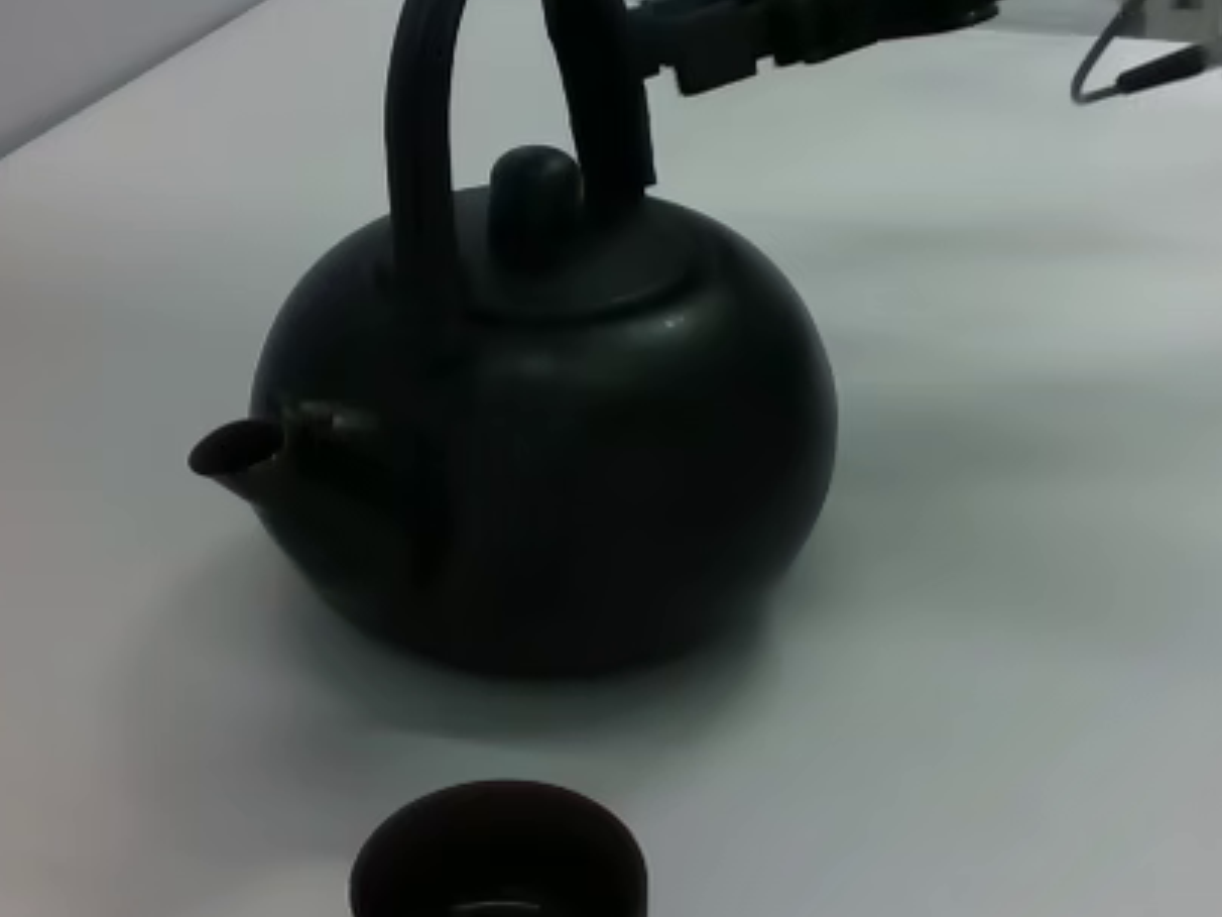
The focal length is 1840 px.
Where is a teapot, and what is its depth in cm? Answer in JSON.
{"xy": [536, 443], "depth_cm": 36.8}
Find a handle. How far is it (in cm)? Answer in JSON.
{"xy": [582, 4], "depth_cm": 40.7}
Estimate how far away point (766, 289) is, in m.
0.404
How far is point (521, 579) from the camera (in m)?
0.374
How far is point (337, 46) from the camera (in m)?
0.826
